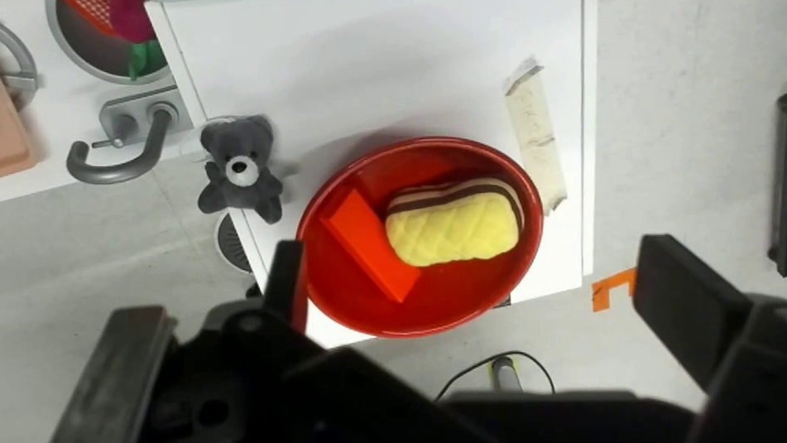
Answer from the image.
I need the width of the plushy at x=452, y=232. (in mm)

It's about 49 millimetres across.

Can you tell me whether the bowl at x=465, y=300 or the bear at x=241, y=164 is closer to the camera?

The bear is nearer.

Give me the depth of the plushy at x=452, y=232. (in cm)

Roughly 37.9 centimetres.

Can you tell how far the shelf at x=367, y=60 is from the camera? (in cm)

The camera is 37.1 centimetres from the shelf at x=367, y=60.

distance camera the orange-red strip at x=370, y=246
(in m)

0.409 metres.

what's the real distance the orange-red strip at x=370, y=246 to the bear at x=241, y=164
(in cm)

10.7 centimetres

